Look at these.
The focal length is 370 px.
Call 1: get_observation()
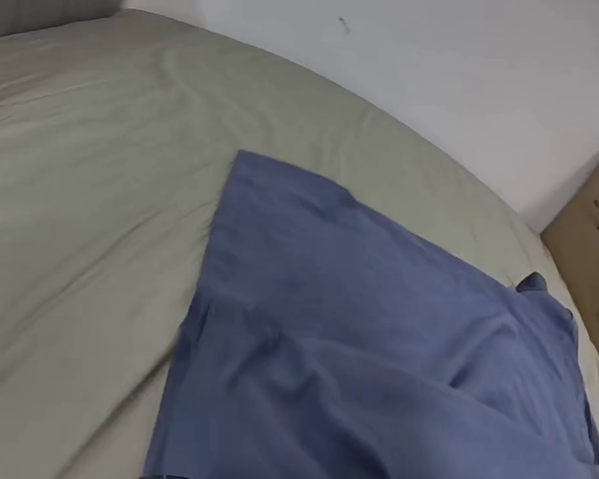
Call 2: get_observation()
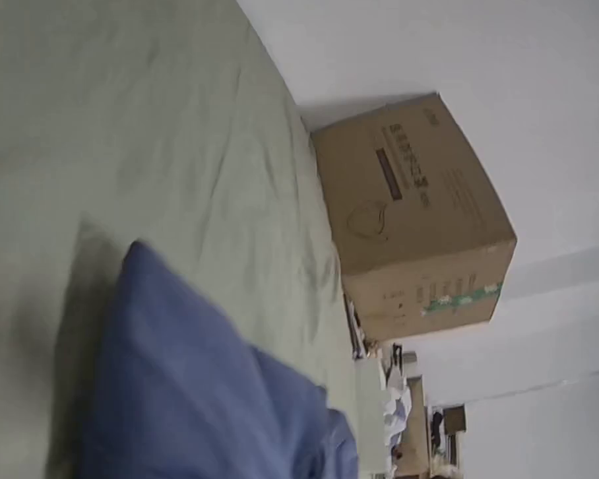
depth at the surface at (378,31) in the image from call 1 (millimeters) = 966
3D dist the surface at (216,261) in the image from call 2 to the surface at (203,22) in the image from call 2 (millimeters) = 373
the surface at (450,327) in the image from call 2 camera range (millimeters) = 1326
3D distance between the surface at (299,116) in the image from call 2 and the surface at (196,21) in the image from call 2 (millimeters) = 795
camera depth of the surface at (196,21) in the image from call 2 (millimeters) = 430
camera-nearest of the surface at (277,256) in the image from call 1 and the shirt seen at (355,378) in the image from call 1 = shirt seen at (355,378) in the image from call 1
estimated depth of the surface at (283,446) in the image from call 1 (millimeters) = 177
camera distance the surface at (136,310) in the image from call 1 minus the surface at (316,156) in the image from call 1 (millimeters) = -306
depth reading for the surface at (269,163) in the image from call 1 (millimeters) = 395
